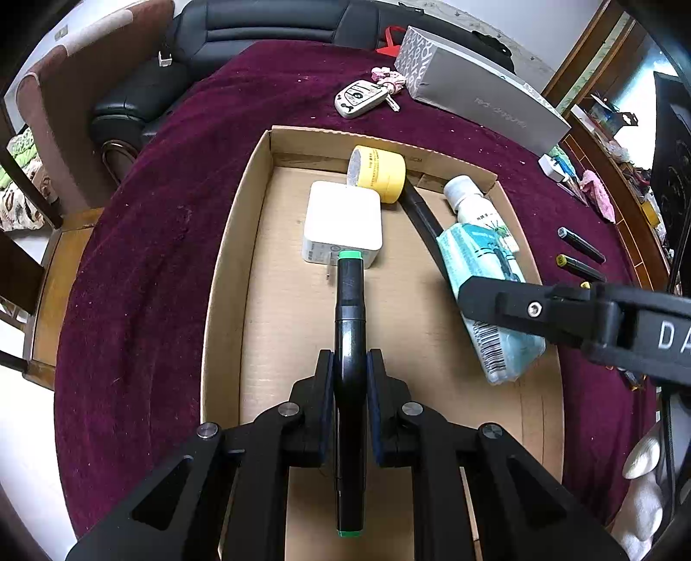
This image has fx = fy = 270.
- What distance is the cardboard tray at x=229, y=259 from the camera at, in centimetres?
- Roughly 12.1 cm.
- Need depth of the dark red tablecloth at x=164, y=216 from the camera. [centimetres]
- Roughly 14.2 cm.
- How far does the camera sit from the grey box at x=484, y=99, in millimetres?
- Roughly 269 mm.
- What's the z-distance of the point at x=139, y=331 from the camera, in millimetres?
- Roughly 114 mm.
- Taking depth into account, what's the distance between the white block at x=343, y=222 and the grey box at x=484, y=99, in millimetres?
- Roughly 334 mm.
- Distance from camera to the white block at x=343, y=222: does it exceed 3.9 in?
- Yes.
